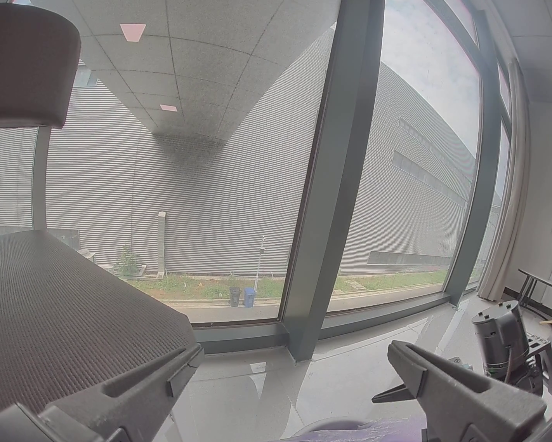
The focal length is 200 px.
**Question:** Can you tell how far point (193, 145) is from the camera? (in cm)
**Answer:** 52.1 cm

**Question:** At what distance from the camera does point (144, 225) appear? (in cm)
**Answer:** 51.1 cm

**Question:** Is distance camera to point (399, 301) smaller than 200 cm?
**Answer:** yes

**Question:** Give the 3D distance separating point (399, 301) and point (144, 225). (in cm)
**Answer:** 128.0 cm

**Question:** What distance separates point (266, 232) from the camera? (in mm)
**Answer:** 643 mm

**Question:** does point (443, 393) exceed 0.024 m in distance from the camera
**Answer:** yes

